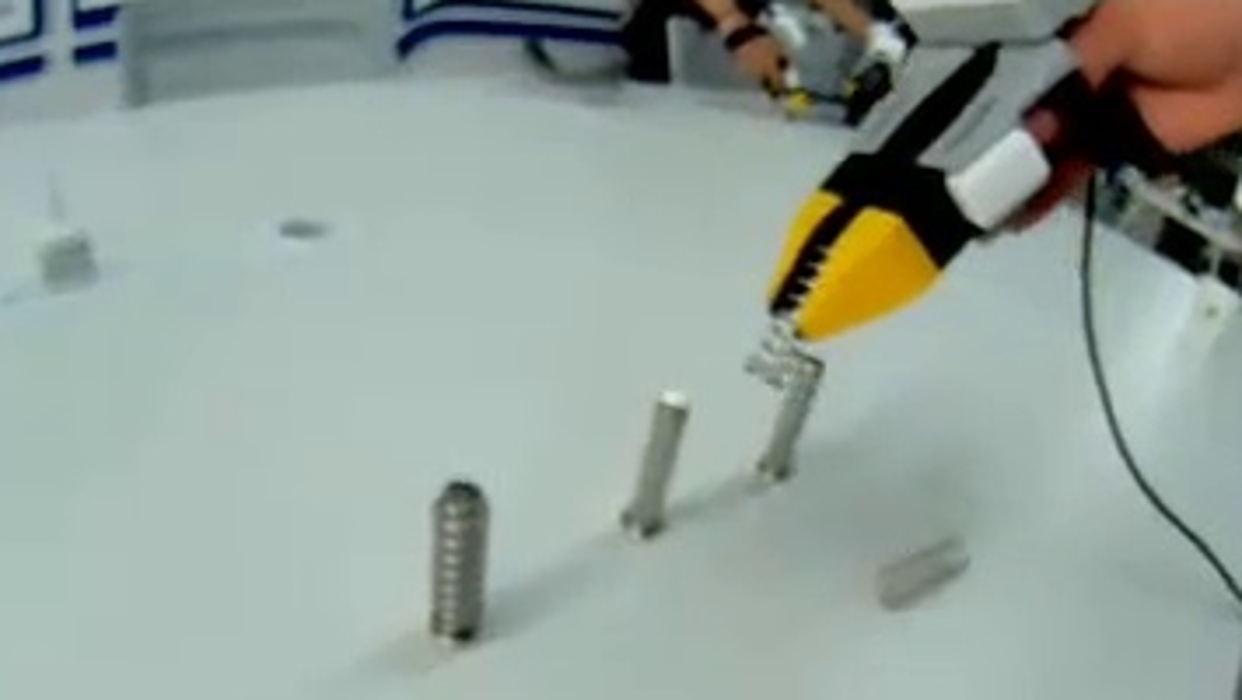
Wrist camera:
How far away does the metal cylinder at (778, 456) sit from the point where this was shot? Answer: 321mm
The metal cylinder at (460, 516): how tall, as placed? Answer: 57mm
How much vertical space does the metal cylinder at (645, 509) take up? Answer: 56mm
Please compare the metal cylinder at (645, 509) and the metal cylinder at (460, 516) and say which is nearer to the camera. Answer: the metal cylinder at (460, 516)
